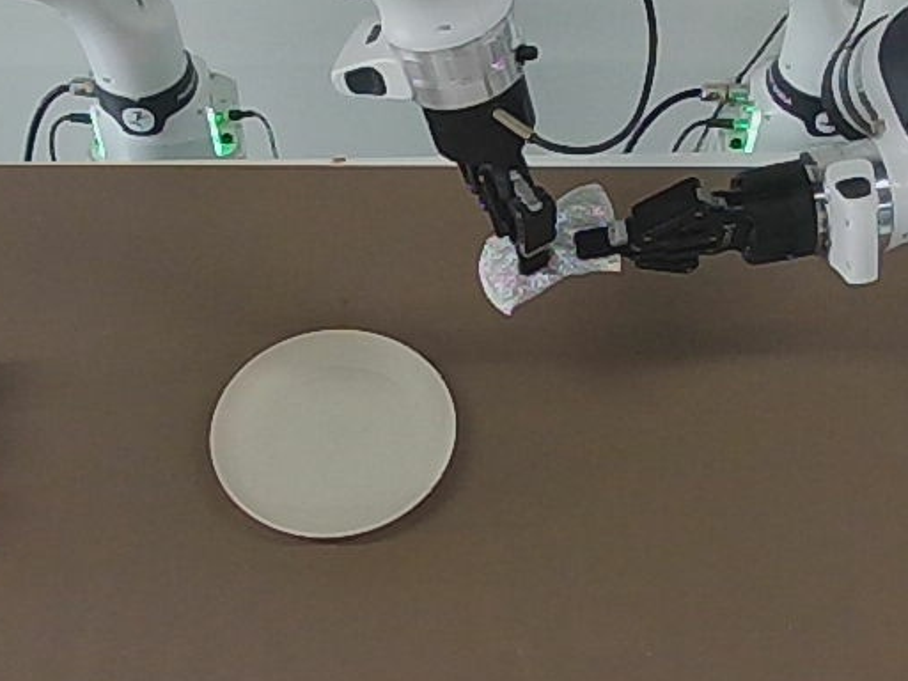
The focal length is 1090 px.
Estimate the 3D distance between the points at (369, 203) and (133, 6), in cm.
33.4
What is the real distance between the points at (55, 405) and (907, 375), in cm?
83.3
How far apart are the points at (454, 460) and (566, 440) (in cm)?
11.1
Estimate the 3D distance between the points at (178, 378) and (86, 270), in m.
0.18
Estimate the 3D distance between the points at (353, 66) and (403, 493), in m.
0.41
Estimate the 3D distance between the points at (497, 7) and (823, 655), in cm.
59.4
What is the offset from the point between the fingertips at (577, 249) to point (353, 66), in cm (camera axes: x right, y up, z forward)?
-15.9, 10.8, -12.0
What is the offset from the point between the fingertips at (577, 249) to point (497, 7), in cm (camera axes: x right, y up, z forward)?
-6.4, 12.8, -17.6
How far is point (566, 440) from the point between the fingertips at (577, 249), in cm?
25.1
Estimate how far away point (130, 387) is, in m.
1.06
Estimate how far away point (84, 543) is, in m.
0.96
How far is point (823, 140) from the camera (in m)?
1.33
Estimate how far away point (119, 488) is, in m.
1.00
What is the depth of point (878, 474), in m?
1.02
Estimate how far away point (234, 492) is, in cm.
98.1
